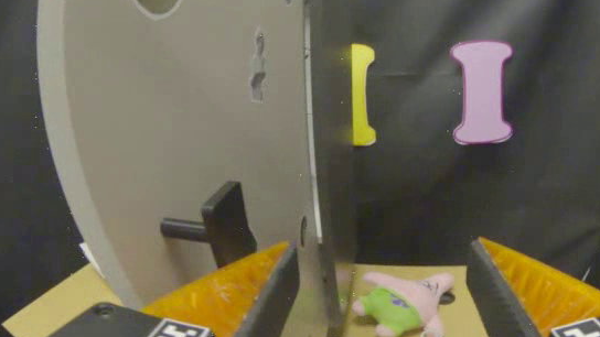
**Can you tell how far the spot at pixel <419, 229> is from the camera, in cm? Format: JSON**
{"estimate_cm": 100.4}

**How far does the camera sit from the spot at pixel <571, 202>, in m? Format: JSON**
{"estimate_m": 0.814}

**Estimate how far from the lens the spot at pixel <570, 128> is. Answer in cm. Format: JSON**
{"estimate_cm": 75.0}

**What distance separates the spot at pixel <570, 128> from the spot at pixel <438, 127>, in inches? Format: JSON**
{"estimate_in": 14.6}

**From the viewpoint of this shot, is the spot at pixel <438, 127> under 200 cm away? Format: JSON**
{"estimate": true}

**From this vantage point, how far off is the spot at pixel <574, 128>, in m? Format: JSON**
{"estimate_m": 0.747}

